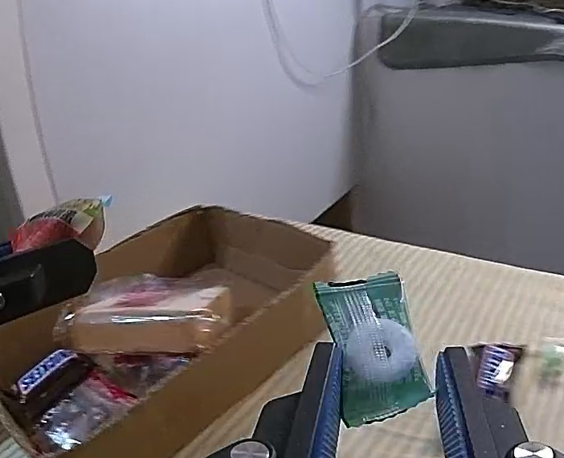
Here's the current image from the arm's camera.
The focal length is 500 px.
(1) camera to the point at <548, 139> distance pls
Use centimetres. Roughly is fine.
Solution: Looks like 69 cm.
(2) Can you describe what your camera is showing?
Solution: A green packet with a white ring on it is at your gripper's fingers, beside an open cardboard box of wrapped snacks, with more small packets to the right and another gripper holding a red packet on the left.
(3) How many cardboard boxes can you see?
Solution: You can see one cardboard box.
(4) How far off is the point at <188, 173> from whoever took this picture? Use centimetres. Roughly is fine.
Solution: Approximately 56 cm.
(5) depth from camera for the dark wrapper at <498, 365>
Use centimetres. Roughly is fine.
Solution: Roughly 28 cm from the viewpoint.
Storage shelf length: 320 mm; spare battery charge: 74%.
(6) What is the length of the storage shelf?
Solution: 320 mm.
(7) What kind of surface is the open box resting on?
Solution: A pale, striped surface.
